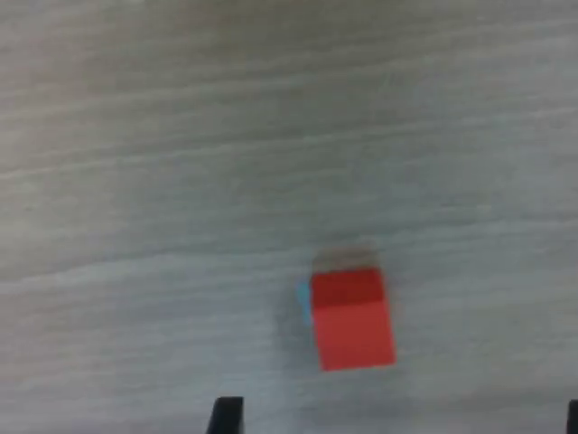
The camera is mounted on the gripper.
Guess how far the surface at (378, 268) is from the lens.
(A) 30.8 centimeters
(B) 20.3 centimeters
B
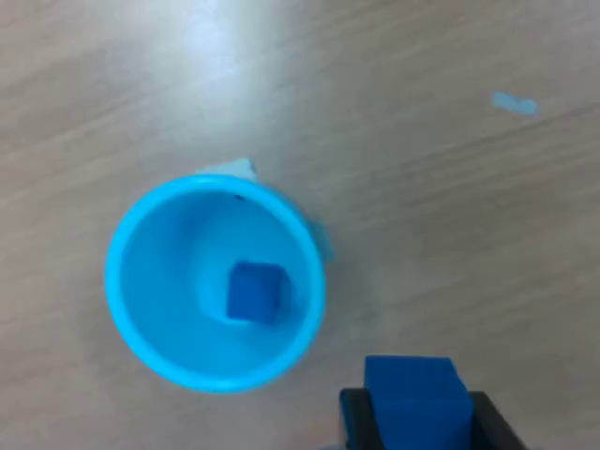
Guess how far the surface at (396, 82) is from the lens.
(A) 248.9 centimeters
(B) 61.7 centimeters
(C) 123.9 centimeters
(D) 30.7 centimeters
D
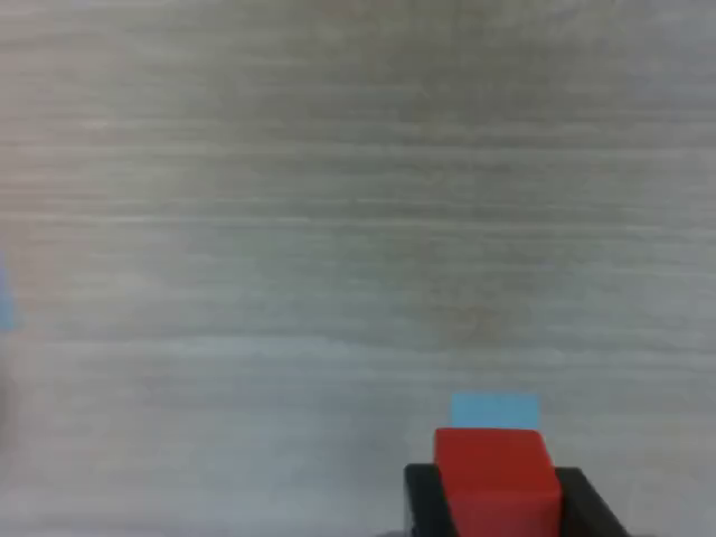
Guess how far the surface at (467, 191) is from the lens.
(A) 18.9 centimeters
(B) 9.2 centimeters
A
